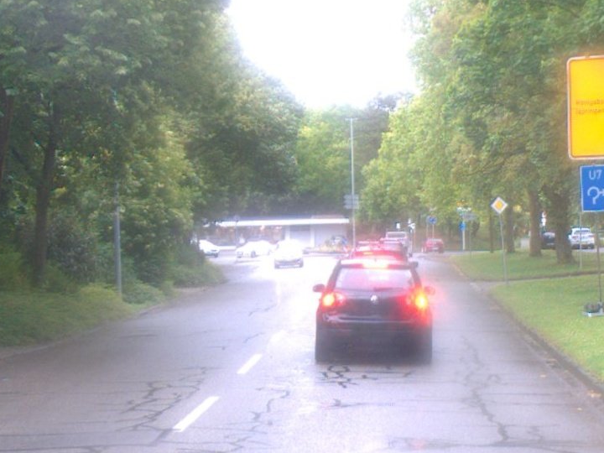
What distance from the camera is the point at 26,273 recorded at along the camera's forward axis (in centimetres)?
3794

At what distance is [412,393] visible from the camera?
15.7 m

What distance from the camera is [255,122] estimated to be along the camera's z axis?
203 ft

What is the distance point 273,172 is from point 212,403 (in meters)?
49.7

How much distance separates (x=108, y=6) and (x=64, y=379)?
5.76 metres

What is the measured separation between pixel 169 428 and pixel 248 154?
167ft

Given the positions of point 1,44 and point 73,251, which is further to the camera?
point 73,251

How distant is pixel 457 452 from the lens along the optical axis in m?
11.0

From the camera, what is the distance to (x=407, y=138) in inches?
2943

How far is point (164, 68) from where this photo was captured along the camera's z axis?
841 inches

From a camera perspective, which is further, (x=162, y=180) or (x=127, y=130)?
(x=162, y=180)

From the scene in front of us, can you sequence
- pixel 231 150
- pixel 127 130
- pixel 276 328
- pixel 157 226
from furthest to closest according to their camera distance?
1. pixel 231 150
2. pixel 157 226
3. pixel 127 130
4. pixel 276 328

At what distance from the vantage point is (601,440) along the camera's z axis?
1175 cm

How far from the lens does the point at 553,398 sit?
597 inches

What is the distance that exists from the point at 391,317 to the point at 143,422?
6729 millimetres

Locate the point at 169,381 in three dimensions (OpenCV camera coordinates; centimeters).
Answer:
(-167, 188, 1738)

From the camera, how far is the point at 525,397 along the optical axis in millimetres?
15284

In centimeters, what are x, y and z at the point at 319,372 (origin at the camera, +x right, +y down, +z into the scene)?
(24, 193, 1879)

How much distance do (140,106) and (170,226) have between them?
45.0 feet

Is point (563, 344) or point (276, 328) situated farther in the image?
point (276, 328)

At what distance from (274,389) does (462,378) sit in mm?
2932

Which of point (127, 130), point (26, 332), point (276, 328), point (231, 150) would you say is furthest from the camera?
point (231, 150)

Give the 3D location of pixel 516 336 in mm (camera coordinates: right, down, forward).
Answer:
(4029, 1975, 25180)
